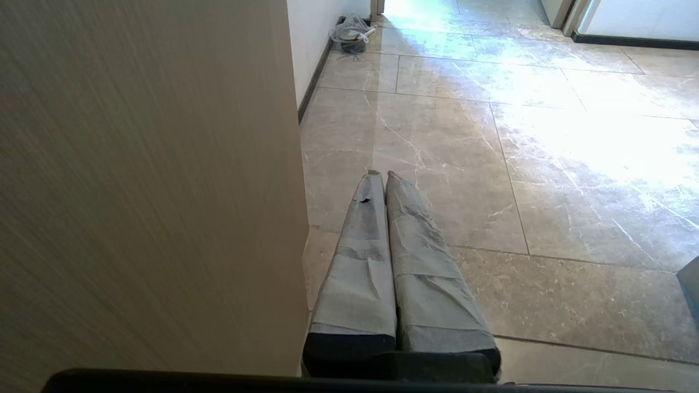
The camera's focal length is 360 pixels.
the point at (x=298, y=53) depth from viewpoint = 131.4 centimeters.
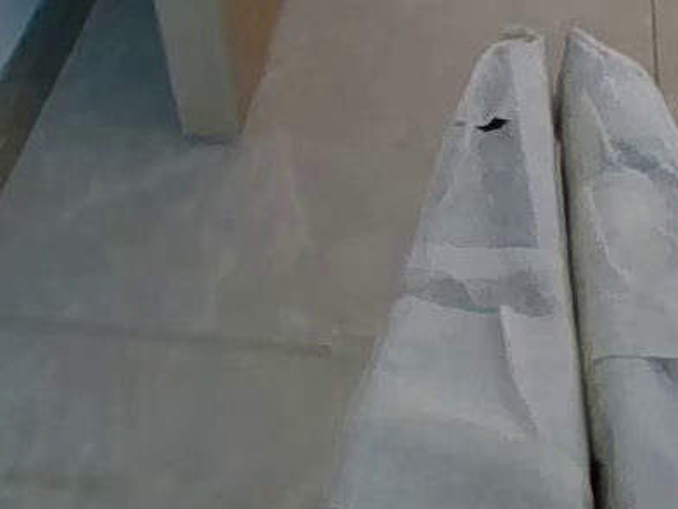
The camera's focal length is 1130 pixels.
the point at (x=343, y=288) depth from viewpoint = 97.9 centimeters.
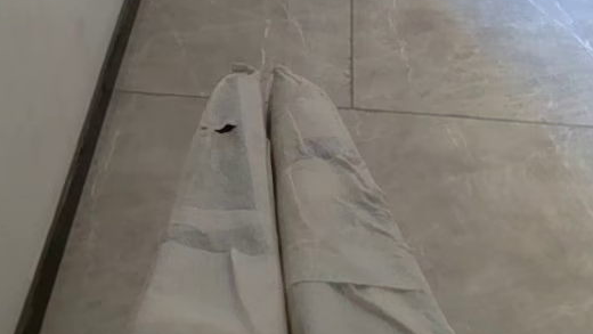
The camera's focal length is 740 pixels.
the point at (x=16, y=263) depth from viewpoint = 78.5 centimeters.
